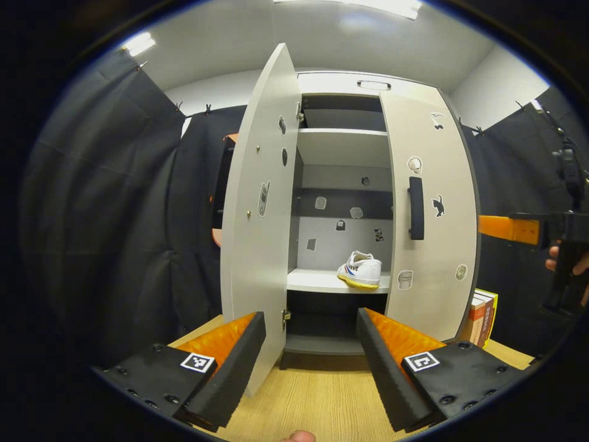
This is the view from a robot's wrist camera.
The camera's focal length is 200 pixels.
the shoe cabinet at (x=342, y=83) distance from lens: 48 centimetres
the point at (x=434, y=126) distance from lens: 38 centimetres
the white shoe at (x=361, y=270) distance from lens: 38 centimetres
the dark handle at (x=416, y=207) distance from lens: 35 centimetres
the point at (x=440, y=244) distance from lens: 35 centimetres
the point at (x=334, y=172) distance from lens: 71 centimetres
